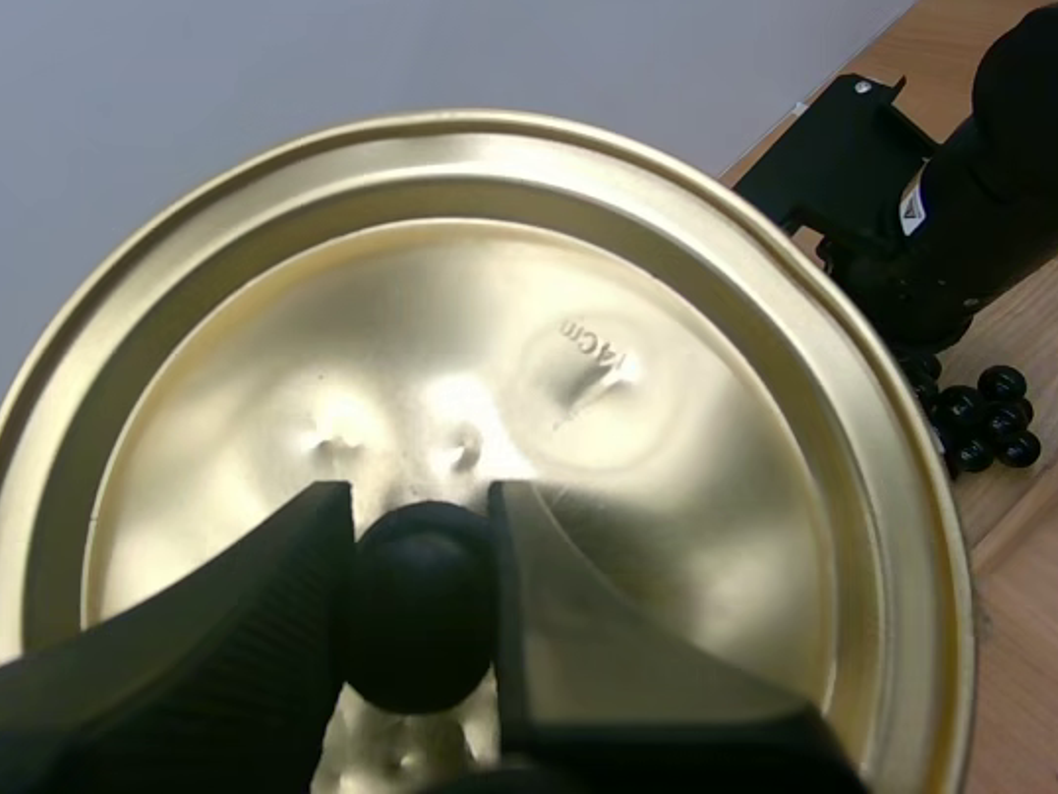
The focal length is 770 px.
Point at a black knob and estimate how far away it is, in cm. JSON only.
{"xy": [1003, 382], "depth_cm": 37.6}
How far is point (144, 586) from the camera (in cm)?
14.2
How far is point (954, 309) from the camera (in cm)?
31.4
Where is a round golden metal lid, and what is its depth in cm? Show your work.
Location: (431, 303)
Opposite edges: (24, 370), (944, 481)
Size in the image = sqrt((944 - 24)^2 + (481 - 370)^2) = 927 px
True size: about 16.1 cm
Depth = focal length * true size / size in the image = 770 * 16.1 / 927 = 13.4 cm
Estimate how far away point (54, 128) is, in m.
0.317
